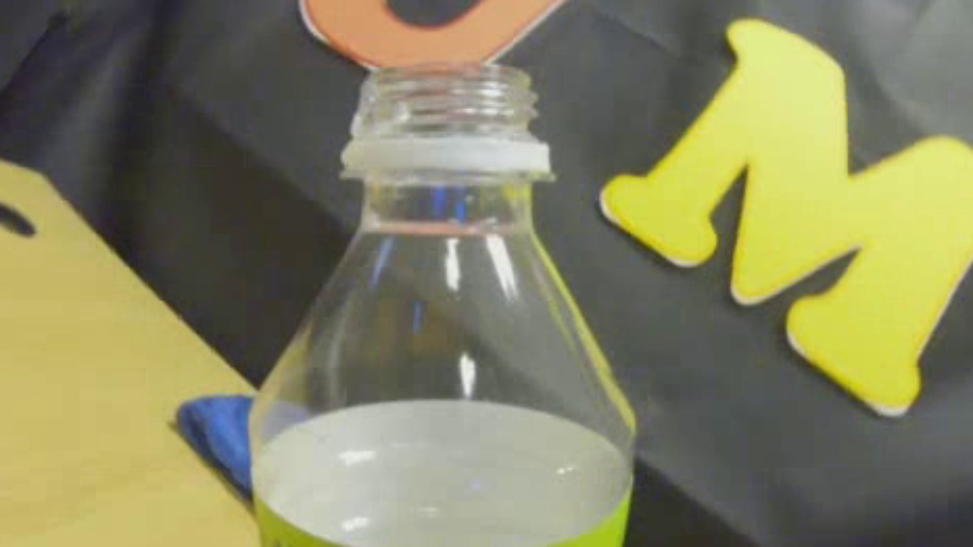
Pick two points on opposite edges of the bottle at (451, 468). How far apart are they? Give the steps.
True size ~ 6.0 cm
Edges: (253, 468), (631, 468)
Apparent size = 631 - 253 = 378 px
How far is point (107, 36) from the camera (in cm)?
80.5
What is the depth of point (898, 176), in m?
0.54
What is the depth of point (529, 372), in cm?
9.8
